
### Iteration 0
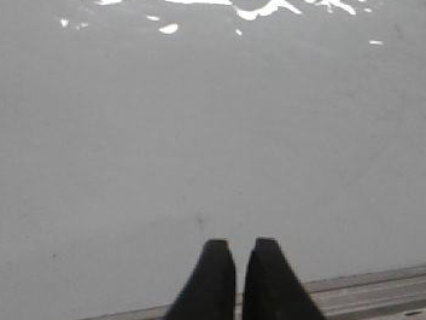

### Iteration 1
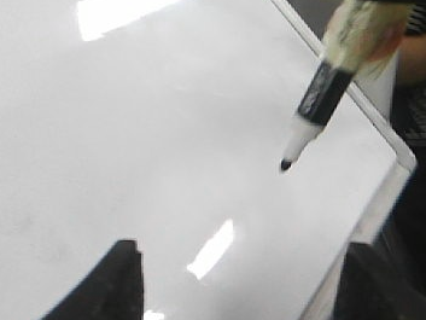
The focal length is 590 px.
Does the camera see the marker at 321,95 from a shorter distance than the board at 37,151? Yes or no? yes
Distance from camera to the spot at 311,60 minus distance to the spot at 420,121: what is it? -51.7 centimeters
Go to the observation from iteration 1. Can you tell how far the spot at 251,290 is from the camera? 38.3 centimeters
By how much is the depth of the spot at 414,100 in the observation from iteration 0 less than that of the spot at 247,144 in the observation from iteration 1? 23.9 centimeters
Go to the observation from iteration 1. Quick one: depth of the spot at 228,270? 38.0 centimeters
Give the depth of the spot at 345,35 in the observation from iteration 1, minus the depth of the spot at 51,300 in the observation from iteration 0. 4.7 centimeters
